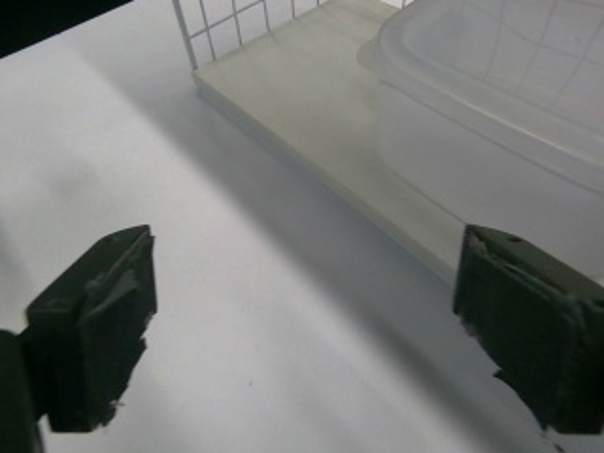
**Question:** Order point 82,357 and point 399,133 by distance to the camera: which is closest?
**Answer:** point 82,357

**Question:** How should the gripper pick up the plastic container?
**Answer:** Grip it gently by its rim or sides so the thin plastic doesn't bend.

**Question:** What depth would a depth sensor at the camera report for point 576,285 (centimetres)? Digits only.
**Answer:** 7.4

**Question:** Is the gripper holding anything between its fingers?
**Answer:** No, nothing is between them.

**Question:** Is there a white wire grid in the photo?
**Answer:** Yes, a white wire grid is visible near the top of the photo.

**Question:** Depth to the translucent plastic container at 533,121, please. In centimetres, please. Digits only.
**Answer:** 13.6

